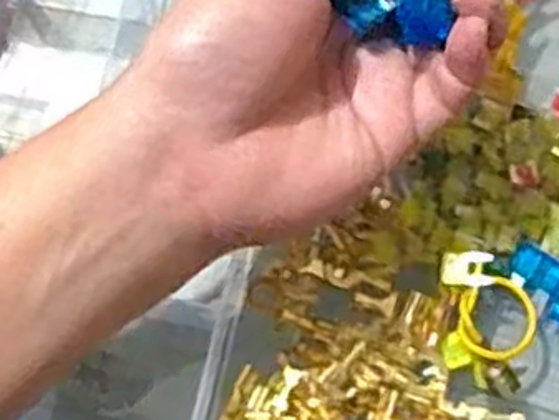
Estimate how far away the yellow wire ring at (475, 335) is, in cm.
34.3
